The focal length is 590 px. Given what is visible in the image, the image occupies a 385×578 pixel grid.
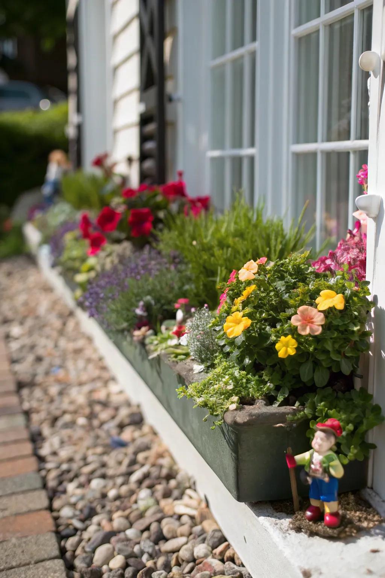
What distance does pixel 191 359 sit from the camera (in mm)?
2256

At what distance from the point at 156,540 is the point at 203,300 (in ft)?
3.32

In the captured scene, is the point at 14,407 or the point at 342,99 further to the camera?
the point at 14,407

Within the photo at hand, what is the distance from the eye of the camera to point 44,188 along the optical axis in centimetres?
825

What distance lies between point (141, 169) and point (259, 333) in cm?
297

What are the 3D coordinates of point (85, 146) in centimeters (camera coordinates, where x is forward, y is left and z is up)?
(710, 129, 171)

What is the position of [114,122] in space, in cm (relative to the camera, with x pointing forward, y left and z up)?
(574, 76, 162)

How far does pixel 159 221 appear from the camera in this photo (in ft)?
12.5

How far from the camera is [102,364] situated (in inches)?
171

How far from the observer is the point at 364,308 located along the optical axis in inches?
70.6

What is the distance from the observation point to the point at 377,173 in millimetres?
1777

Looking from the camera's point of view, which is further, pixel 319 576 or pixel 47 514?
pixel 47 514

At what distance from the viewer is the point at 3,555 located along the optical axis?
2080 mm

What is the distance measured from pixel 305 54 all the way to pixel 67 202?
4.52 meters

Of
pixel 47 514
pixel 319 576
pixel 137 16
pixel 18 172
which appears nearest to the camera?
pixel 319 576

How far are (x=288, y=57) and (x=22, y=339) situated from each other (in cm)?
316

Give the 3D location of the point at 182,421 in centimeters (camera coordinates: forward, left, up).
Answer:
(226, 4, -51)

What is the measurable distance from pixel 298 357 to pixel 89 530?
1182 mm

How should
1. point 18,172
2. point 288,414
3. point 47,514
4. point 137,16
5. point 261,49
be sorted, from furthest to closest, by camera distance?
point 18,172 → point 137,16 → point 261,49 → point 47,514 → point 288,414

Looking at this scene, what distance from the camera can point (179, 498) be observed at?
100 inches

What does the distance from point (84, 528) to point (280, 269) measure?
1.32 meters

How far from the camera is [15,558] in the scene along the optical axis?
206 cm

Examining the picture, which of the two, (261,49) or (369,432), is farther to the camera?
(261,49)
